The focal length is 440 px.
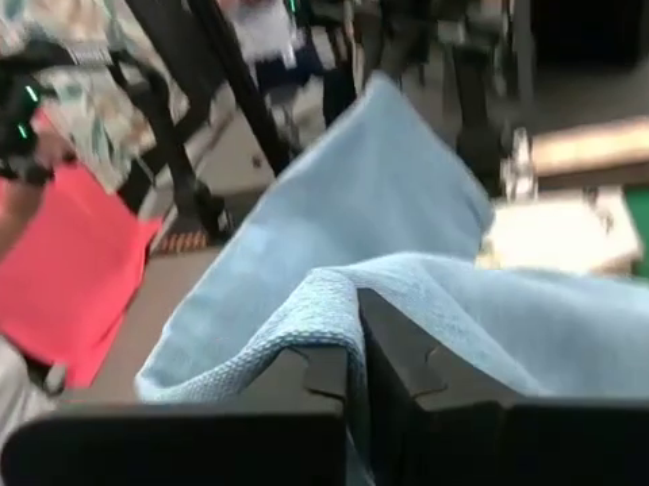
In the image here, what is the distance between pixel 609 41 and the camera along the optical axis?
6.945 ft

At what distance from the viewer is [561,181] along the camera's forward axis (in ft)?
2.736

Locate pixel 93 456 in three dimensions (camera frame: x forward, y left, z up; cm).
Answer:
(3.4, 1.8, -1.7)

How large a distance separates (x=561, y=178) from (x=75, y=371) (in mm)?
2425

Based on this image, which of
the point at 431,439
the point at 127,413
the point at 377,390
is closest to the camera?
the point at 127,413

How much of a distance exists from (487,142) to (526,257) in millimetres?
202

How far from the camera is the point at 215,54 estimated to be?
76.6cm

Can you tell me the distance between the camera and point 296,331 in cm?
7.9

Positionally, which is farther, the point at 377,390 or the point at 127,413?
the point at 377,390

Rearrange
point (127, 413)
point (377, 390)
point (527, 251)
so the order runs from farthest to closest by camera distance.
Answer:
1. point (527, 251)
2. point (377, 390)
3. point (127, 413)

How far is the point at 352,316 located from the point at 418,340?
1.6 cm

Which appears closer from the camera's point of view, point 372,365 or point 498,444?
point 498,444

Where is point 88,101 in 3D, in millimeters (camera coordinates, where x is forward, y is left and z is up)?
(3665, 2044, 1224)

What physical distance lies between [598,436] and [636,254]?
749 millimetres

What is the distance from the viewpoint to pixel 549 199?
2.642ft

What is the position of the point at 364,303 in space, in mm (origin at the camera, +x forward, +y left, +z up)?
(95, -8, -13)

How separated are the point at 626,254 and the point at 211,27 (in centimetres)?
74.6

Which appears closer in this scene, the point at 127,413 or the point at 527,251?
the point at 127,413

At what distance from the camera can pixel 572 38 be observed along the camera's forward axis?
2.202m

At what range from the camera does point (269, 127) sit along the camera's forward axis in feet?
2.782

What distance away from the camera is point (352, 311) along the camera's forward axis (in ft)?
0.298

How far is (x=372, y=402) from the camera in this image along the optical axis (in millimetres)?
82

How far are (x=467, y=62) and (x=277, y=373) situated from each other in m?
0.729
